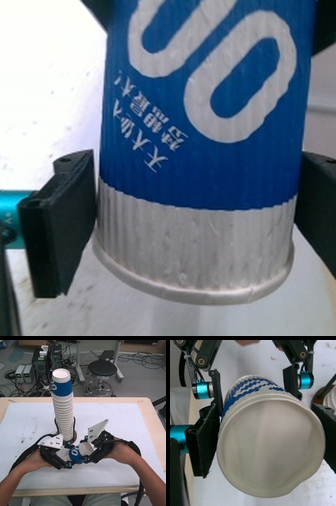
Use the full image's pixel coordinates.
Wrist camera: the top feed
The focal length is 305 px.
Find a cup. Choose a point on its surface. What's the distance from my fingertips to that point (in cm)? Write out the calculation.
Where the fingertips would meet: at (192, 187), depth ≈ 11.4 cm
Cup: at (199, 147), depth ≈ 7.2 cm
Forward = object depth - fingertip depth = 7.2 - 11.4 = -4.2 cm
Right of the fingertips ≈ -0.2 cm
Down from the fingertips ≈ -1.2 cm
Total distance = √(forward² + right² + down²) = √((-4.2)² + (-0.2)² + (-1.2)²) = 4.4 cm
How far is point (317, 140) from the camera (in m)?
1.03
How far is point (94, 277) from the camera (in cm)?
18.6
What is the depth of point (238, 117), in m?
0.07
